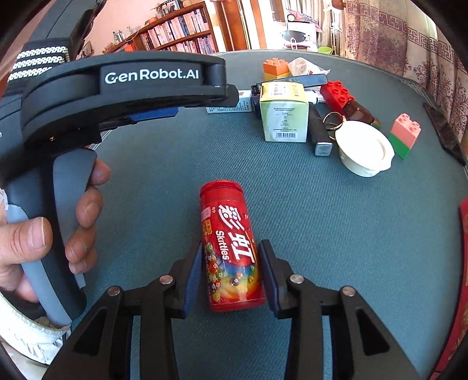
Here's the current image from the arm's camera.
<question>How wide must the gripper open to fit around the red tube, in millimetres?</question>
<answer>33 millimeters, roughly.</answer>
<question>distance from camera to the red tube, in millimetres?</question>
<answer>Roughly 100 millimeters.</answer>
